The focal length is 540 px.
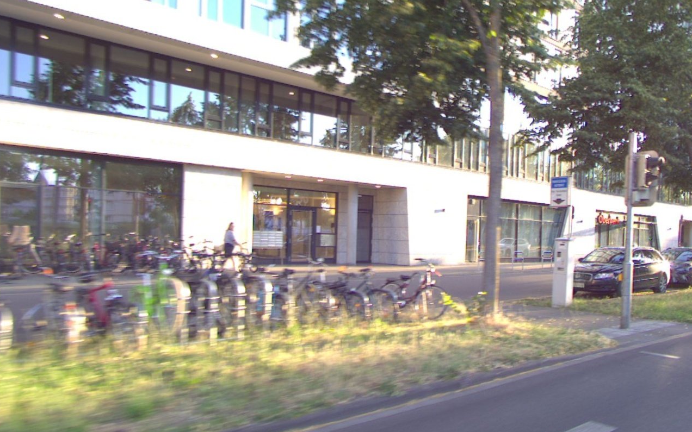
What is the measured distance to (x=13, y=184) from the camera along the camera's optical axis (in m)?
16.1

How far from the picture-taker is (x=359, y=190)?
26.4m

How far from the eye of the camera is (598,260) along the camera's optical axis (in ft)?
51.6

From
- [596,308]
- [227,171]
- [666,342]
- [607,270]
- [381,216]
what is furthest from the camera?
[381,216]

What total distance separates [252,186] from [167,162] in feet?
11.6

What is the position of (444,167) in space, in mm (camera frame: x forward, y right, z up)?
(26967, 4906, 2317)

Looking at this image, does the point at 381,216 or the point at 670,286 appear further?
the point at 381,216

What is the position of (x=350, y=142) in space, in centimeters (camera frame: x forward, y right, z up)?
(2350, 19, 304)

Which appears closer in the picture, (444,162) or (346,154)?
(346,154)

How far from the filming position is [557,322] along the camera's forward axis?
9.17m

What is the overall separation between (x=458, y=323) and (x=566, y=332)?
160 centimetres

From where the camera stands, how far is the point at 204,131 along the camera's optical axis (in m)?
19.2

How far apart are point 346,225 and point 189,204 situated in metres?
8.77

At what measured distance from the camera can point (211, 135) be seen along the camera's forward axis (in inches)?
762

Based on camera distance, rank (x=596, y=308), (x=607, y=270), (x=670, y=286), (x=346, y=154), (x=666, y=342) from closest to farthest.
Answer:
(x=666, y=342), (x=596, y=308), (x=607, y=270), (x=670, y=286), (x=346, y=154)

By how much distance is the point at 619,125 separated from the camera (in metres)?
13.8

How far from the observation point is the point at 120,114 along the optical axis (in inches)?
695

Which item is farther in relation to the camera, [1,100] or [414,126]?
[1,100]

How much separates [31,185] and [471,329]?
46.6 ft

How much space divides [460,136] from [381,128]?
179cm

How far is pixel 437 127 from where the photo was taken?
10838mm

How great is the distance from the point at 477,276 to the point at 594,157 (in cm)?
733

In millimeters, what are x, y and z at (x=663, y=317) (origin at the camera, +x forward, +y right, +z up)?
(11077, 6670, -2039)
